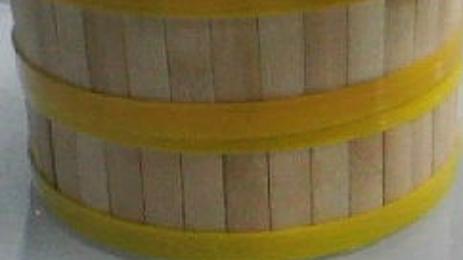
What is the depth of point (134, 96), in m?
0.37
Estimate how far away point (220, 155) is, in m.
0.38
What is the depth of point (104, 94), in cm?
37.7
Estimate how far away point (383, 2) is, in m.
0.37
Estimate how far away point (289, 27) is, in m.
0.36
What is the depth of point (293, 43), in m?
0.36
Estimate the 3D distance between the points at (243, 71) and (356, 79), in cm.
4.7
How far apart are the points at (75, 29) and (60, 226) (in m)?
0.11
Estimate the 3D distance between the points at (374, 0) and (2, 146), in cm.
24.6
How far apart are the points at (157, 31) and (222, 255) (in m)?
0.10
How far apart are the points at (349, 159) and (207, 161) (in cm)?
5.9
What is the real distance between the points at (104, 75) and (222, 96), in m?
0.05
